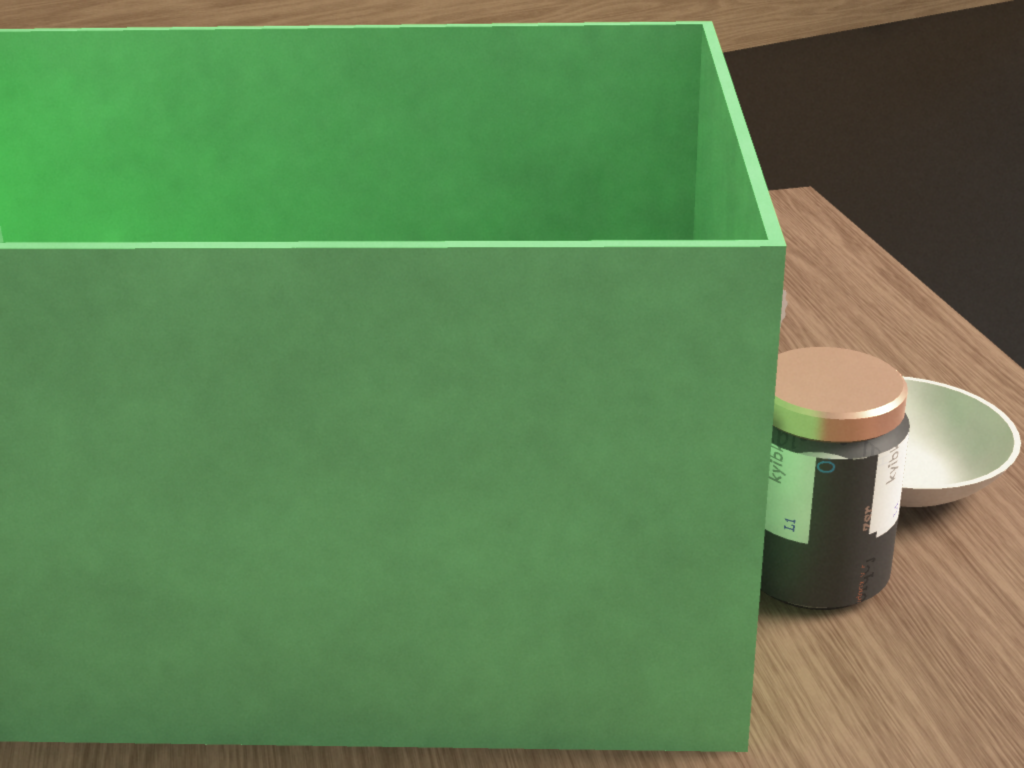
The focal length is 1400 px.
Depth to the spot at pixel 935,27, please. Use cm. Return JSON. Answer: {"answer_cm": 493.7}
From this vantage point, how far off is the spot at pixel 614,9, in cm? Return JSON. Answer: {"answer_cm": 443.5}
I need to know which of the jar at 833,477 and the spot at pixel 147,1 is farther from the camera. Return JSON. Answer: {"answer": "spot at pixel 147,1"}
Let me know the depth of the spot at pixel 180,506. Use cm. Return JSON. Answer: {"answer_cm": 52.2}
the depth at the spot at pixel 236,221, in cm? Return JSON. Answer: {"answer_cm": 78.5}
